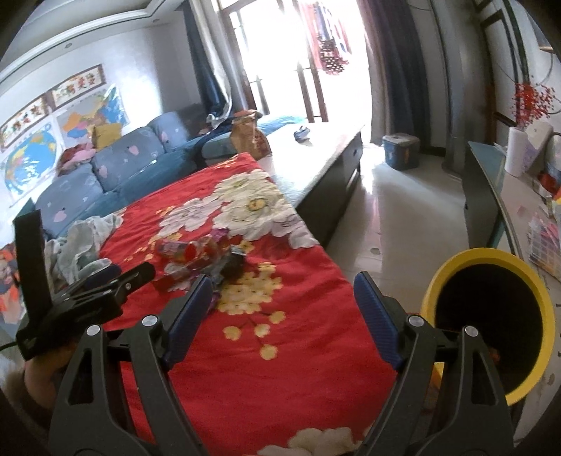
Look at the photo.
The distance from the camera to the spot at x=170, y=104 is 2.65 m.
Depth comparison of the spot at x=132, y=167 and the spot at x=445, y=188: the farther is the spot at x=132, y=167.
As far as I can tell, the spot at x=193, y=89 is 2.73 m from the camera.
From the lens, the spot at x=196, y=312 is about 0.09 m away.
The camera is separated from the spot at x=213, y=279 by 0.26 m.
